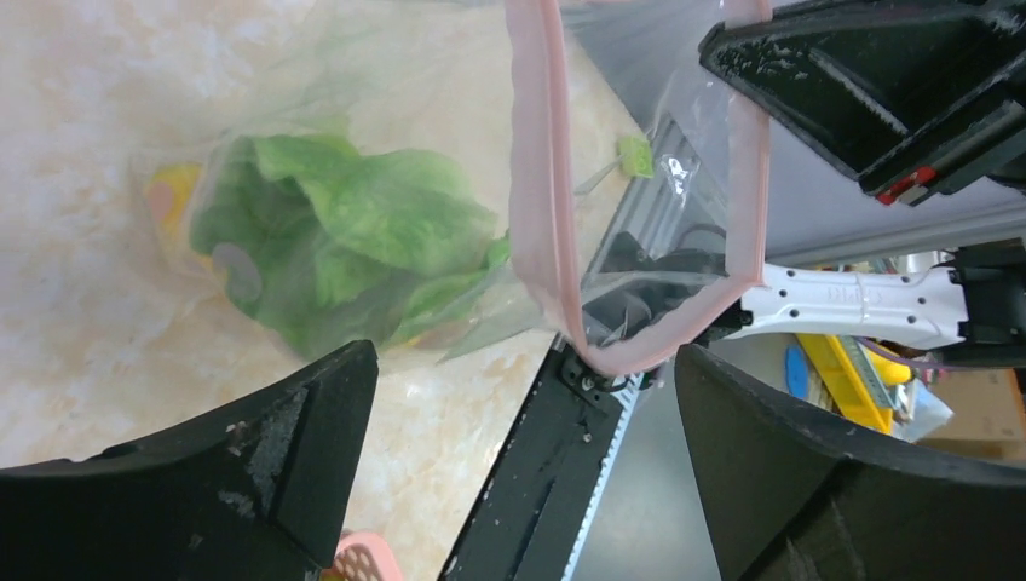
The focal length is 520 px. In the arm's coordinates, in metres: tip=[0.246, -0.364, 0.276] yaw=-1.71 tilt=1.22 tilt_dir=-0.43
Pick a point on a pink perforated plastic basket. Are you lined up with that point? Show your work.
Pink perforated plastic basket: pixel (361, 544)
Going straight down, the gripper lands at: (279, 394)
Gap right in the image: about 0.032 m
Gap up in the image: about -0.083 m
Image right, in the arm's axes = (cos(yaw), sin(yaw)) = (cos(-1.71), sin(-1.71)) = (-0.139, -0.990)
Image up, in the arm's axes = (-sin(yaw), cos(yaw)) = (0.990, -0.139)
Move = gap right * image right + gap up * image up = 0.032 * (-0.139, -0.990) + (-0.083) * (0.990, -0.139) = (-0.087, -0.020) m
Goal = tip + move = (0.246, -0.364) + (-0.087, -0.020) = (0.159, -0.384) m
Length of the move = sqrt((-0.087)^2 + (-0.020)^2) = 0.089 m
Lined up (within 0.02 m)? 0.089 >= 0.02, so no
